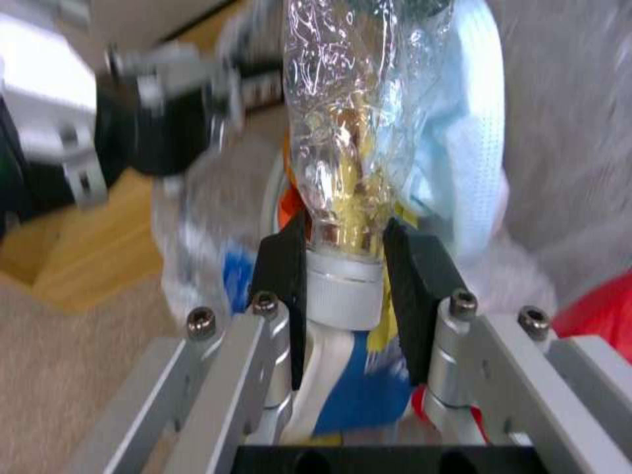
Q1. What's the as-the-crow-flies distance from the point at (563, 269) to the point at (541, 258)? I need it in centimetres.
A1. 2.4 cm

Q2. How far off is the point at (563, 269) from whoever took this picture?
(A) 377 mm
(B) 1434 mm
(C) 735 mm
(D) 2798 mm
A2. (A)

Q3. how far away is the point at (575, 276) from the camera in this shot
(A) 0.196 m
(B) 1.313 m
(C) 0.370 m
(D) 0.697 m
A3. (C)

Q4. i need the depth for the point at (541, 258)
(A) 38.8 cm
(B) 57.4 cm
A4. (A)

